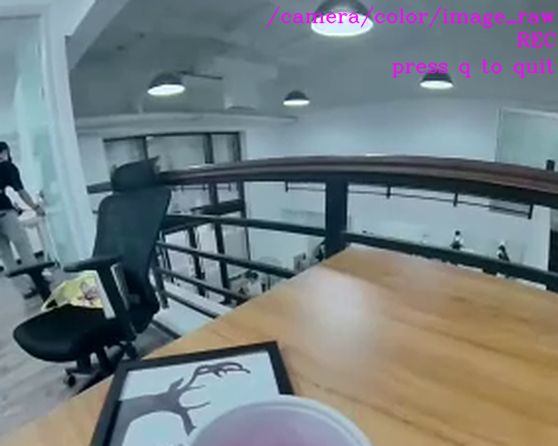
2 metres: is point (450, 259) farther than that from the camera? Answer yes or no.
no
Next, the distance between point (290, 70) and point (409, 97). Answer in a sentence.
The Euclidean distance from point (290, 70) to point (409, 97) measures 2.26 metres.
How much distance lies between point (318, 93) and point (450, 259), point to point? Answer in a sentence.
The distance from point (318, 93) to point (450, 259) is 5.95 metres.
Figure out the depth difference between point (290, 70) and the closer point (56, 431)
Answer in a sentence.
Point (290, 70) is farther from the camera than point (56, 431) by 5.68 metres.
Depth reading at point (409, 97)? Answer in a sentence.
Relative to the camera, point (409, 97) sits at a depth of 5.13 metres.
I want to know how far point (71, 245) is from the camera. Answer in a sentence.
Judging by eye, point (71, 245) is 2.24 metres from the camera.
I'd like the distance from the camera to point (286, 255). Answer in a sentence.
Looking through the camera, point (286, 255) is about 5.45 metres away.
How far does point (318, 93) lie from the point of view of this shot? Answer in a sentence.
Point (318, 93) is at a depth of 6.02 metres.
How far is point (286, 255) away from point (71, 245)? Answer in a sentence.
Between point (286, 255) and point (71, 245), the distance is 3.75 metres.
